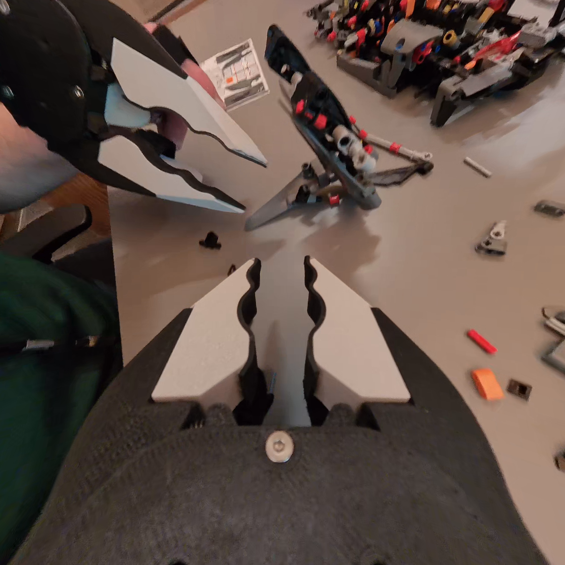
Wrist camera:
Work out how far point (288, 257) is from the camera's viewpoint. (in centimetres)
20.2
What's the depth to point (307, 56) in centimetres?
31.2
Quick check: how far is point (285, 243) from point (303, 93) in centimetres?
11.6
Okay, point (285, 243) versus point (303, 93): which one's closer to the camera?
point (303, 93)
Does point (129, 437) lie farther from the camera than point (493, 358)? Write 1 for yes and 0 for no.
0
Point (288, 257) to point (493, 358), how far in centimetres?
14.9
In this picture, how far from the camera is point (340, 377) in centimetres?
6.8
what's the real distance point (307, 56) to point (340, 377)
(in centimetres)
40.7
